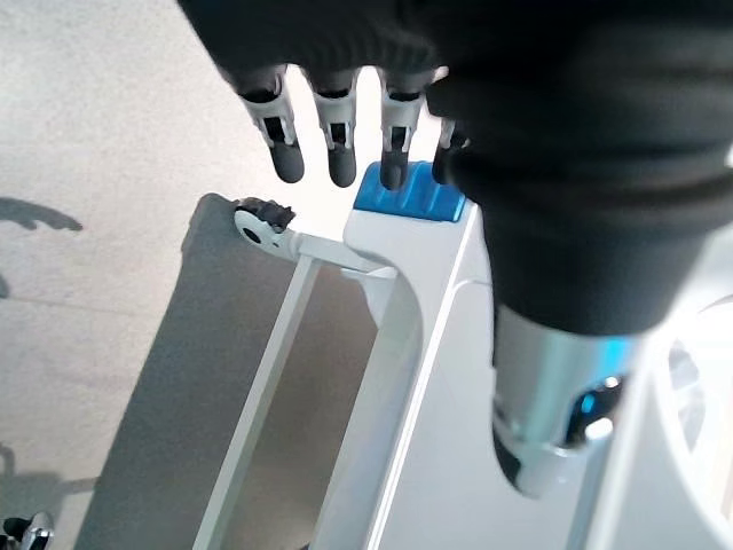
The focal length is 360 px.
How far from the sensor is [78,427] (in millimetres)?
537

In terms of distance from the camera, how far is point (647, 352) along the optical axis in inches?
8.34

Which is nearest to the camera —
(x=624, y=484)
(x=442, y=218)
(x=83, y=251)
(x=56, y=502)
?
(x=624, y=484)

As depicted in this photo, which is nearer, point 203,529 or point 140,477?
point 203,529

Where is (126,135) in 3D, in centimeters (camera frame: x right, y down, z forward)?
(-34.9, -23.3, 51.3)

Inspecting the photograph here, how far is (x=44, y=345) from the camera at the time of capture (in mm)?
482

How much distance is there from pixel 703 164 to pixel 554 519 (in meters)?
0.219

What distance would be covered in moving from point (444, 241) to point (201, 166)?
495 mm

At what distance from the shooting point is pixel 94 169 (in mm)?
492

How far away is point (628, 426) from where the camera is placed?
20.5 cm

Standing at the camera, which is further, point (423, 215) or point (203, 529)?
point (203, 529)

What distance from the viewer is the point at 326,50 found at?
2.76 inches

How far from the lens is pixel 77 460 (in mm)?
546

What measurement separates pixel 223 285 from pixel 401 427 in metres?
0.521

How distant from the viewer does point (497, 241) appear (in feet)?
0.211

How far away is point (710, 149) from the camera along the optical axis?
1.88 inches

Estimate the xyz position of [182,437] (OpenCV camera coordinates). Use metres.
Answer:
(-0.347, 0.249, 0.664)

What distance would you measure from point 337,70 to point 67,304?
586 mm

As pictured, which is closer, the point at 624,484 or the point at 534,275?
the point at 534,275

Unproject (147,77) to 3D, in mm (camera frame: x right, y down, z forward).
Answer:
(-324, -320, 519)

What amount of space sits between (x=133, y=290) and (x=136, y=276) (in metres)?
0.022

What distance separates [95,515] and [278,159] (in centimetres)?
70.9

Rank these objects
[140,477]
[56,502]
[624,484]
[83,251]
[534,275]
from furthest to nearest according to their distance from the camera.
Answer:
[140,477] > [56,502] > [83,251] > [624,484] > [534,275]
